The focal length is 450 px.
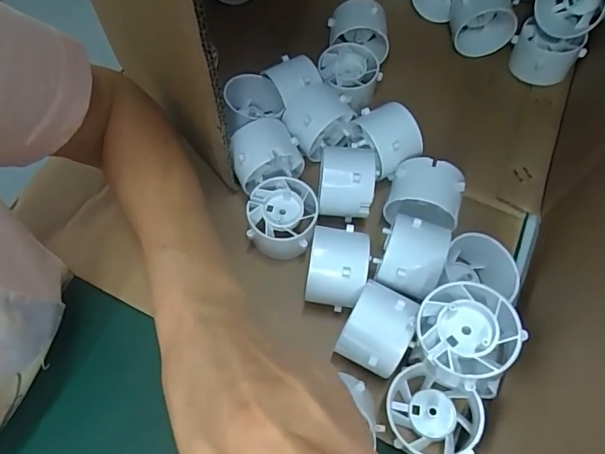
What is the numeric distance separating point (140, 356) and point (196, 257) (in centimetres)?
12.9

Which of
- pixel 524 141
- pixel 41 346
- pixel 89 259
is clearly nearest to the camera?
pixel 41 346

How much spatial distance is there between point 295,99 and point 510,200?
0.584ft

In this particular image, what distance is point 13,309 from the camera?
0.221m

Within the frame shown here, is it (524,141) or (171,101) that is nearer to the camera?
(171,101)

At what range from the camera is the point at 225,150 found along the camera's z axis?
29.2 cm

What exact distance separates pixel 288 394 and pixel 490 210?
0.785 ft

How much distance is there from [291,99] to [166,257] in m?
0.162

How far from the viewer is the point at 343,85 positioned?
0.348 meters

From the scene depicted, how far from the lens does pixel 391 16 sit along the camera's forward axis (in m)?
0.436

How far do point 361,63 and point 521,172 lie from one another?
150 millimetres

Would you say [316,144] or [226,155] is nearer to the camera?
[226,155]

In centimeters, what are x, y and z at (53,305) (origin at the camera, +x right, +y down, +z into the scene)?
(-14.6, 4.6, 25.5)

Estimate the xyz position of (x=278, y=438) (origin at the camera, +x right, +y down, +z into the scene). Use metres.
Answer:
(-0.009, 0.074, 0.157)

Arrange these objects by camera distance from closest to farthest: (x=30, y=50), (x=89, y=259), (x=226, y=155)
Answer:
1. (x=30, y=50)
2. (x=226, y=155)
3. (x=89, y=259)

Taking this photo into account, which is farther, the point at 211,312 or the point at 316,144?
the point at 316,144

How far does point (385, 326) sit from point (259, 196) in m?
0.120

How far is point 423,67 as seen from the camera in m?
0.429

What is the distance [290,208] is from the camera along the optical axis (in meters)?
0.309

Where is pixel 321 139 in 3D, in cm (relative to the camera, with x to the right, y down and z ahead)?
(1.4, -6.4, 32.9)

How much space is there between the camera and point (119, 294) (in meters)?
0.316

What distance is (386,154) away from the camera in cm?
31.3

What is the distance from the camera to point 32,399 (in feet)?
1.039
